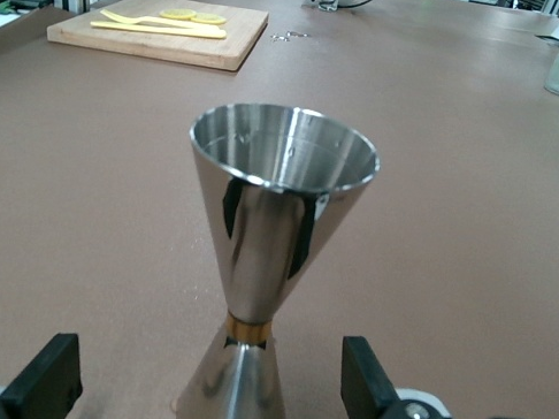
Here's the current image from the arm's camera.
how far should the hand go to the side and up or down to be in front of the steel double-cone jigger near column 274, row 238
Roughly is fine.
right by 2 centimetres; up by 5 centimetres

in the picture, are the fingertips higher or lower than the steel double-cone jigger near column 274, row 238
lower

